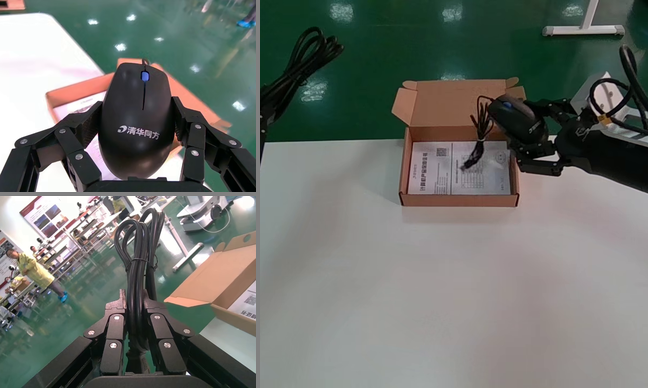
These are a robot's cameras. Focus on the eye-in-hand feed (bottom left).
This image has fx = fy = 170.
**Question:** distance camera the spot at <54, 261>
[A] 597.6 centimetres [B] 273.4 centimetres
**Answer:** [A]

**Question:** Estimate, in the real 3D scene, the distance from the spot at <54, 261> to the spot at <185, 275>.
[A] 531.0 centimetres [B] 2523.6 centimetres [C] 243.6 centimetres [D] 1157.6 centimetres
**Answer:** [A]

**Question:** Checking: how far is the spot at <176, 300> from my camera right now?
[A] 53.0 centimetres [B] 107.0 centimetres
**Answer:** [A]

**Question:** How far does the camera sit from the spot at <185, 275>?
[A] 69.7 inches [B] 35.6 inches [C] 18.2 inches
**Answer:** [A]

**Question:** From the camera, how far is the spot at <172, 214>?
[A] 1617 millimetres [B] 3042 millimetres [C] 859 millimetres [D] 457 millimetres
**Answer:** [B]

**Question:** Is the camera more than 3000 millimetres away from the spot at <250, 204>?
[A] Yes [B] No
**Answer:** [B]

